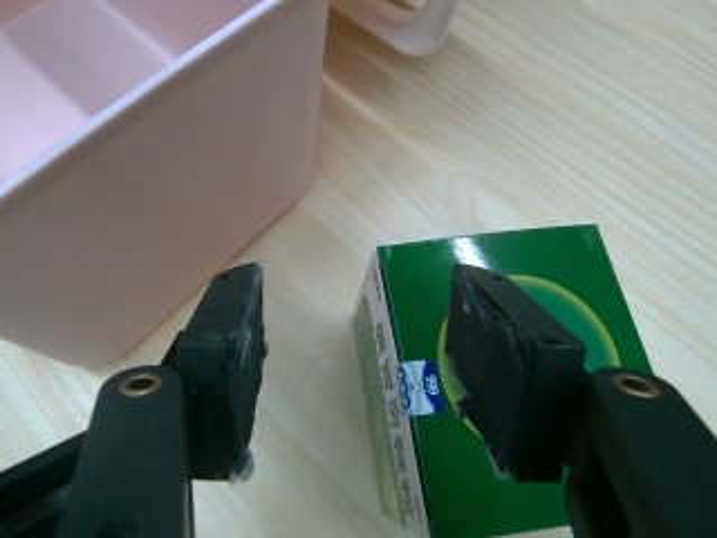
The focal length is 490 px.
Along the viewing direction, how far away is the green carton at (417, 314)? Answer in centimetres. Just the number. 14.9
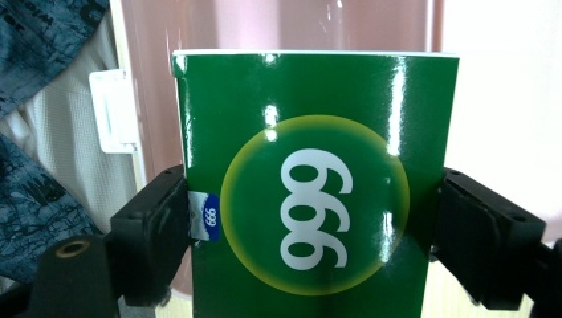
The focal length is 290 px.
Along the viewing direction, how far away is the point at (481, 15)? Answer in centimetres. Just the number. 27.5
